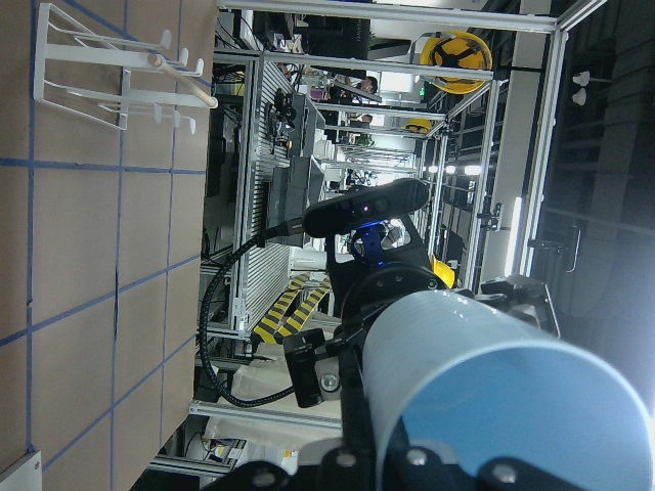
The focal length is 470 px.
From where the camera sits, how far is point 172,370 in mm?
1272

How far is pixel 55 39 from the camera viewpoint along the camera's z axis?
66.8 cm

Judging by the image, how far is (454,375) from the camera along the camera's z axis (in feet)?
0.607

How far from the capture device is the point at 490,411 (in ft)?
0.596

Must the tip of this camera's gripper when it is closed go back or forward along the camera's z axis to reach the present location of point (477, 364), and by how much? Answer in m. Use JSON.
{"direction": "forward", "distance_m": 0.022}

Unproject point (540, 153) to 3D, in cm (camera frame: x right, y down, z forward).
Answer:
(60.3, -26.8, 135.9)

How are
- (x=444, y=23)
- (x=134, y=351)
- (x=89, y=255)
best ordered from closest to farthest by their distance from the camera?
(x=89, y=255), (x=134, y=351), (x=444, y=23)

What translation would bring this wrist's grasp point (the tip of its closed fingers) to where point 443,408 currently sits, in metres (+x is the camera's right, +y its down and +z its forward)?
(0.032, 0.006, 0.028)

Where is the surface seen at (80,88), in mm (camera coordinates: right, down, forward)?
(-386, -246, 731)

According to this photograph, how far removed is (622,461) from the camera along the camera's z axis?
137mm

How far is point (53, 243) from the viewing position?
72.0 centimetres

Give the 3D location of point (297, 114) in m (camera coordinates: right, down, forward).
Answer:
(-0.169, -0.684, 2.431)

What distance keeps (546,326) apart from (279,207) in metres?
1.970

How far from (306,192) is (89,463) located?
4.683 feet

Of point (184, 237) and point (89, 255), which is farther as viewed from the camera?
point (184, 237)

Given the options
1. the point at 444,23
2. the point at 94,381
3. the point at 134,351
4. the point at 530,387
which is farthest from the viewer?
the point at 444,23

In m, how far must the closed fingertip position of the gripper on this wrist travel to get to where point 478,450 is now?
0.052

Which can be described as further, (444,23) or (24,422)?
(444,23)

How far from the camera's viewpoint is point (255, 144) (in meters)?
1.932

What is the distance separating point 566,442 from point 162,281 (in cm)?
109.1

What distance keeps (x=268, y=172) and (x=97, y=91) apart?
55.00 inches

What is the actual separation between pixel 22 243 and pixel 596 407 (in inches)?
28.40

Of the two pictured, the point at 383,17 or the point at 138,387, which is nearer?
the point at 138,387

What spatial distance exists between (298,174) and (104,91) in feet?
4.377

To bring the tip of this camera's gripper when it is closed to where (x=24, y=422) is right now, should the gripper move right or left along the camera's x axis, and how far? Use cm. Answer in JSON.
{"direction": "left", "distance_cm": 46.4}

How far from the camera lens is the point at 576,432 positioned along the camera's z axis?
0.151 meters

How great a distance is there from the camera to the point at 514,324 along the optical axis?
5.42 inches
